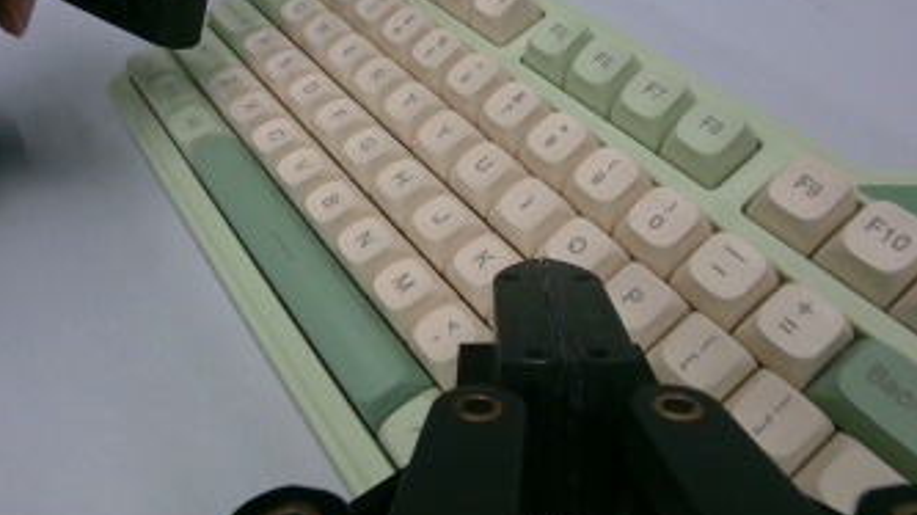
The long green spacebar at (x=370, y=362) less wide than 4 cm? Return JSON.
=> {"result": true}
